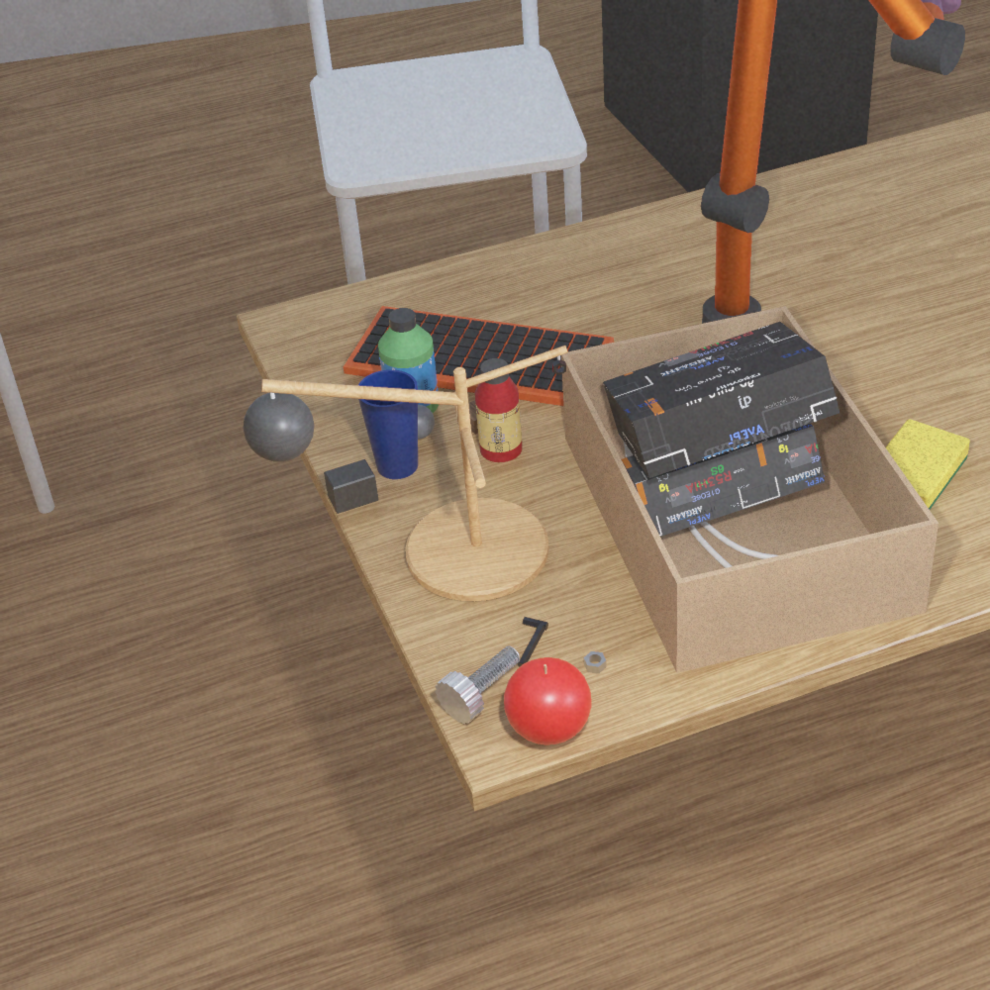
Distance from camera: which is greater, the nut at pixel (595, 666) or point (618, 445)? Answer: Point (618, 445) is further away.
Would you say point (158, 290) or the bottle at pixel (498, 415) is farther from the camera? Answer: It's point (158, 290).
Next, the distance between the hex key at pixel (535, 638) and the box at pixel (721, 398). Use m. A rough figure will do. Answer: 0.3 m
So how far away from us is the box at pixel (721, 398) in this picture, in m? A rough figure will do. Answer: That's 1.6 m.
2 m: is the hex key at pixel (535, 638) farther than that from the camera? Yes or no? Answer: no
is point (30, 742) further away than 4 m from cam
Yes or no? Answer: no
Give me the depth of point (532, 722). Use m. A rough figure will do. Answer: 1.5 m.
